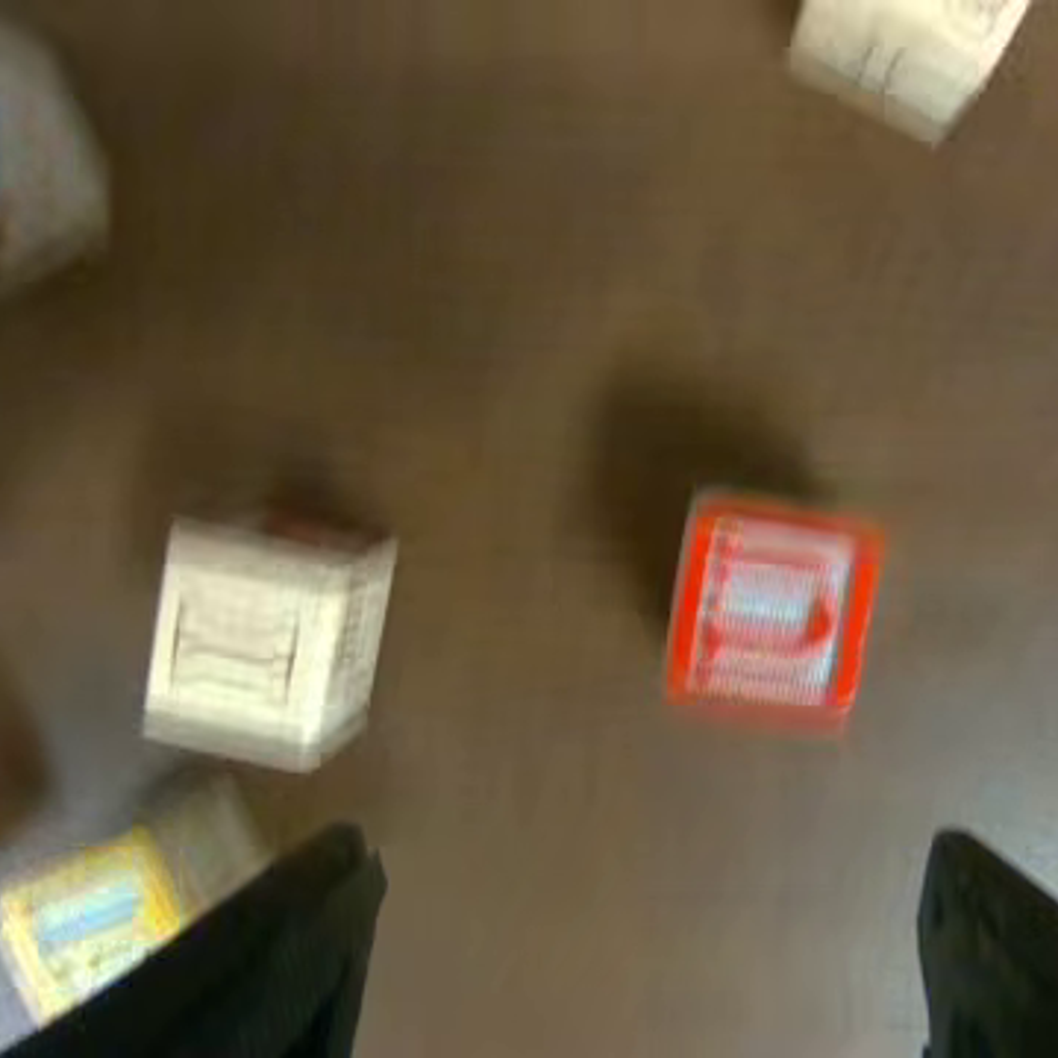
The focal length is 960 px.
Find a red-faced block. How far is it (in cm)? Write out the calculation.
Pixel: (768, 606)
Endpoints: (675, 591), (869, 626)
Span in pixels = sqrt((869 - 675)^2 + (626 - 591)^2) = 197 px
True span: about 3.1 cm
Distance from the camera = focal length * true span / span in pixels = 960 * 3.1 / 197 = 15.1 cm
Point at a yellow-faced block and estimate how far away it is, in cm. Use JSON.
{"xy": [107, 912], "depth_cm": 16.1}
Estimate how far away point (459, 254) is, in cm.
18.0
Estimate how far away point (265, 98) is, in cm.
17.9
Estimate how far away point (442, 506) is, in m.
0.18
